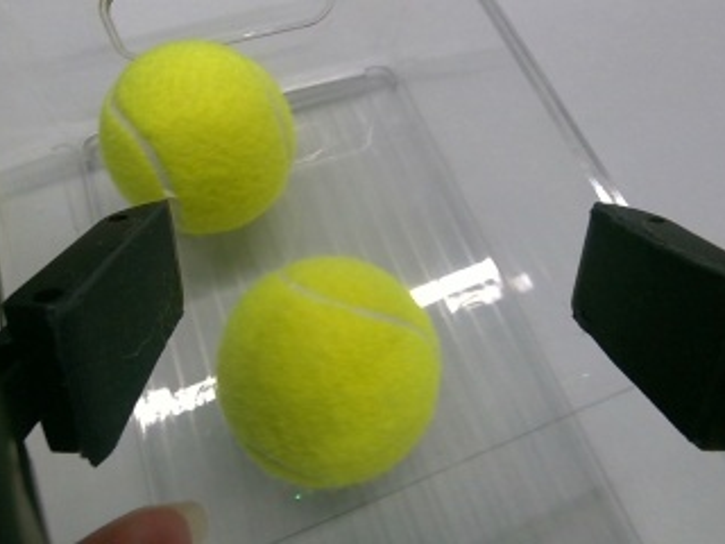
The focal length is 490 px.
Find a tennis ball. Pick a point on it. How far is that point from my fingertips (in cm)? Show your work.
Where the fingertips would meet: at (368, 250), depth ≈ 10.8 cm
Tennis ball: at (198, 141), depth ≈ 15.1 cm
Forward = object depth − fingertip depth = 15.1 − 10.8 = 4.3 cm
Right of the fingertips ≈ -5.0 cm
Down from the fingertips ≈ -3.5 cm
Total distance = √(forward² + right² + down²) = √(4.3² + (-5.0)² + (-3.5)²) = 7.5 cm
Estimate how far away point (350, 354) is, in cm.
12.5
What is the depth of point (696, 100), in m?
0.248
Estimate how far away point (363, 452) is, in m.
0.129
